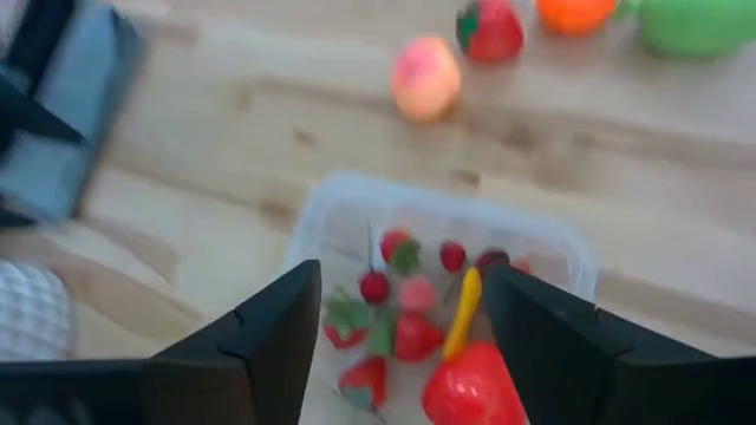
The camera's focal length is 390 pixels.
**Is the gripper going to be short of the peach even after moving 360 millimeters in the direction it points? True or false?**
false

**Relative to the gripper, how far over to the left or right is the peach, in mm?**
right by 23 millimeters

**Vertically, in the gripper's view, how far is the peach from the jaws' center line, in mm?**
up by 50 millimeters

